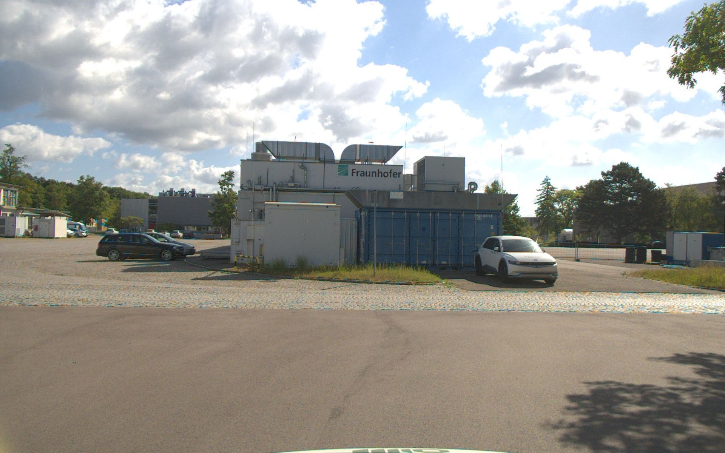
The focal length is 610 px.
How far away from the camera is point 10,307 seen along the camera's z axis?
39.5ft

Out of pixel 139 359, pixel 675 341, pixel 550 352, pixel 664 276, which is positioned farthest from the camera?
pixel 664 276

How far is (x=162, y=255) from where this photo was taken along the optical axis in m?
32.9

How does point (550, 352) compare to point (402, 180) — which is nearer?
point (550, 352)

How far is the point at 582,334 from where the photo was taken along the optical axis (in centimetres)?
1006

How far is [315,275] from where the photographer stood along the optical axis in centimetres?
2239

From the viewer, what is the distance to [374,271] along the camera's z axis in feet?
72.2

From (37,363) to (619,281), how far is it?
20.6 metres

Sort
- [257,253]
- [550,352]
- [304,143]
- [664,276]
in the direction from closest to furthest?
[550,352], [664,276], [257,253], [304,143]

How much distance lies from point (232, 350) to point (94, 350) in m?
1.68

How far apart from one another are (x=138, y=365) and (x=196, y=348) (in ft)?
3.68

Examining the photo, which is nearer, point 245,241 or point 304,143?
point 245,241

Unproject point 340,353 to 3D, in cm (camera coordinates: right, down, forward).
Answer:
(-35, 157, 767)

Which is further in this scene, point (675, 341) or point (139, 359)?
point (675, 341)

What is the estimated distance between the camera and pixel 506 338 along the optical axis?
9404mm

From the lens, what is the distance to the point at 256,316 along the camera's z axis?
37.1ft

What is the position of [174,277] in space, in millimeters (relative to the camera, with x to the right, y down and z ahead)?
(-7291, 1955, 22939)

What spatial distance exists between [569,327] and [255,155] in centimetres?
2742

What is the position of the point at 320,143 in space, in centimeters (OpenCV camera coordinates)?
(-253, -402, 3244)

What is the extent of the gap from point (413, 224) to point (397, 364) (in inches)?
766

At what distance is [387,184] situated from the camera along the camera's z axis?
32.6 meters

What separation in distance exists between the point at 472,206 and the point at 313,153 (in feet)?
32.4

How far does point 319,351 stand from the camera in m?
7.81
